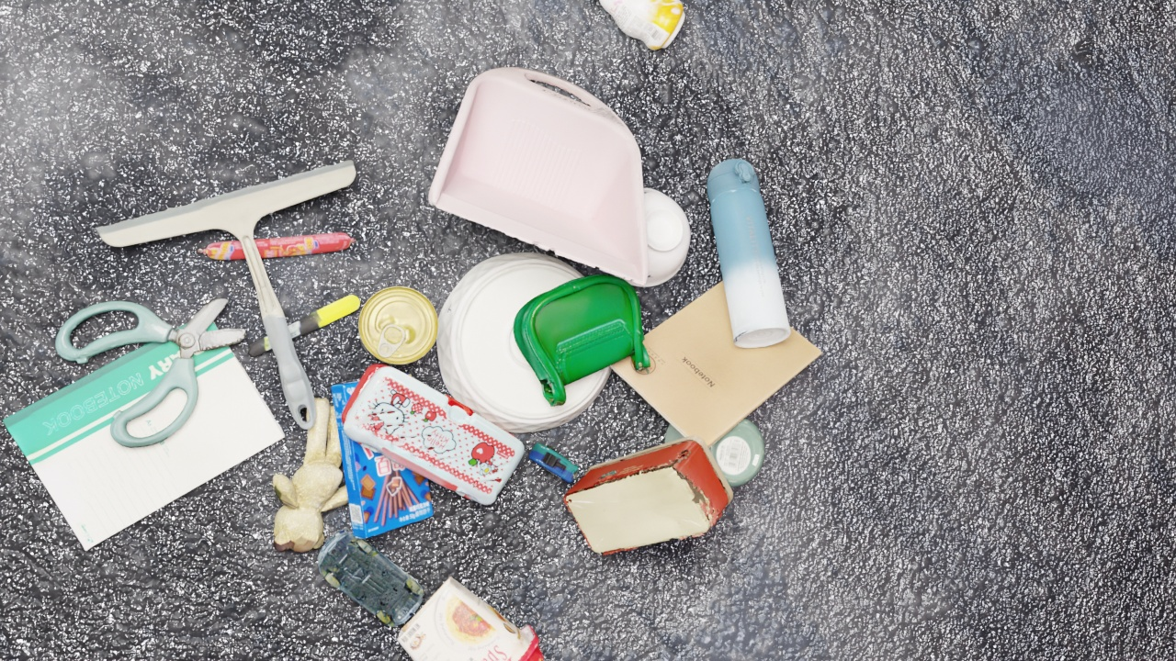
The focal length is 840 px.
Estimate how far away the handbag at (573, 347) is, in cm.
89.3
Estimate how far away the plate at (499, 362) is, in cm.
93.5
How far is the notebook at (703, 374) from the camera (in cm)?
95.5
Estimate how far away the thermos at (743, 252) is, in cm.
97.0
